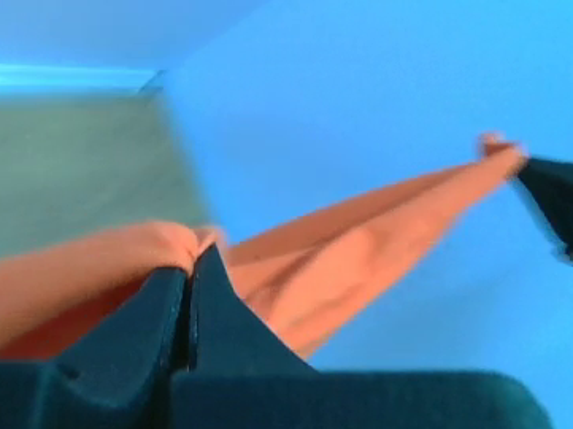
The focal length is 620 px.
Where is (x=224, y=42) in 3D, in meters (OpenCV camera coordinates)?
(-0.097, -0.270, 0.955)

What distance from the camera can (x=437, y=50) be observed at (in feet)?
2.71

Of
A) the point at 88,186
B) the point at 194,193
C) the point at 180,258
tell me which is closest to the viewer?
the point at 180,258

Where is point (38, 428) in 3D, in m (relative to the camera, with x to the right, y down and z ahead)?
(-0.014, 0.012, 0.036)

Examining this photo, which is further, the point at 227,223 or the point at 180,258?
the point at 227,223

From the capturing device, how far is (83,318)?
0.14 m

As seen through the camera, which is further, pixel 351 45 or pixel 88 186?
pixel 351 45

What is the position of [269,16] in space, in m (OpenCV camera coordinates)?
(-0.027, -0.297, 0.917)

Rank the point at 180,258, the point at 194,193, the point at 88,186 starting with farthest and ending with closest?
the point at 194,193 > the point at 88,186 > the point at 180,258

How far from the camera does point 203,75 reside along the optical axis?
98.0 centimetres

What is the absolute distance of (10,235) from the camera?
65.4 centimetres

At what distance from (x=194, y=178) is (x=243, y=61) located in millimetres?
204

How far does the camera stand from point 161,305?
0.10 meters

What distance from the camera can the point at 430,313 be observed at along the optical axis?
909 mm

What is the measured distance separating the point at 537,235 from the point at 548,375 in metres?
0.19

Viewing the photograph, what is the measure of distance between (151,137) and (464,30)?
0.47 meters

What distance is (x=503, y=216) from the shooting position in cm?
84.4

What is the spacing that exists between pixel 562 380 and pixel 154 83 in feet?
2.41

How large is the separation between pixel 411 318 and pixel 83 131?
0.53 m

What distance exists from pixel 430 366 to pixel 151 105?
1.888 ft

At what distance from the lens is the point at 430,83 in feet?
2.76

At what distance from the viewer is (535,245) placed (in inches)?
32.89

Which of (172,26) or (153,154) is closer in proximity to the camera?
(172,26)
